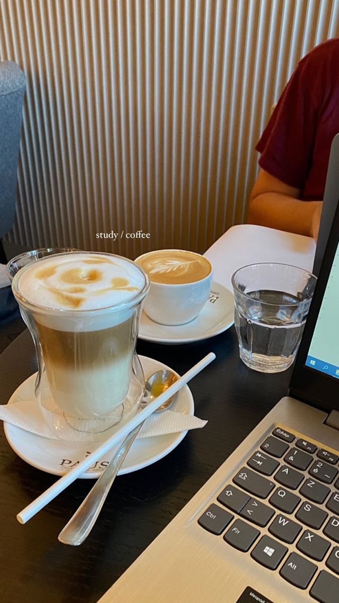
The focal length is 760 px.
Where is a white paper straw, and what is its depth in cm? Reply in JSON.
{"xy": [108, 442], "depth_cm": 52.8}
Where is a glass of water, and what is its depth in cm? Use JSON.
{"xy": [270, 313], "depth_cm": 65.1}
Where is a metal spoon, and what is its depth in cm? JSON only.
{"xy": [111, 471], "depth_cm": 51.6}
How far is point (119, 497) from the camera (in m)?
0.52
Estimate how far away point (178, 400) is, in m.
0.59
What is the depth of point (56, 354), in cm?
55.3
